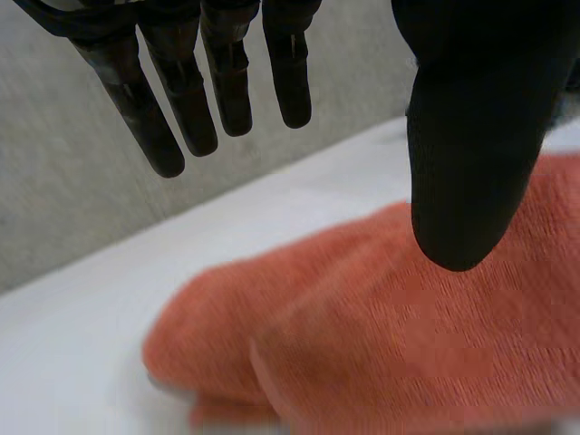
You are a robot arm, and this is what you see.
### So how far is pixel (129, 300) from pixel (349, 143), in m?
0.584 metres

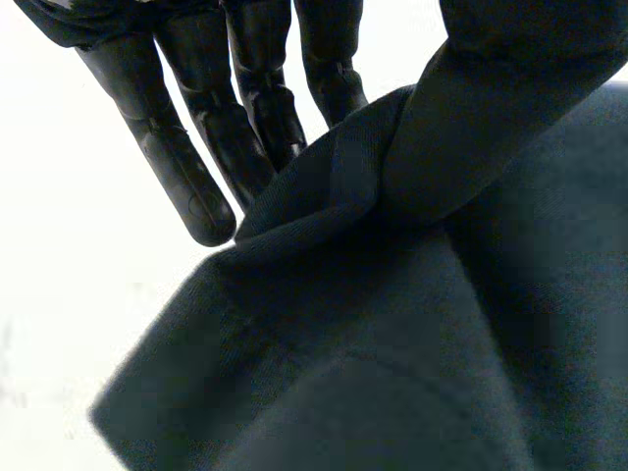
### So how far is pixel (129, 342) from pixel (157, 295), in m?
0.082 metres

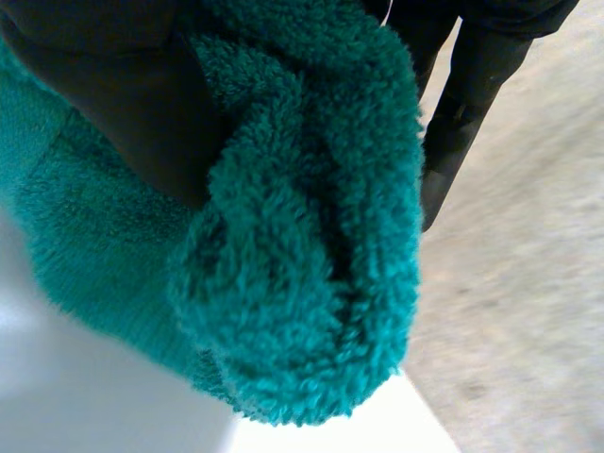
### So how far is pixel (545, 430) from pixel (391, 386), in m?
0.223 metres

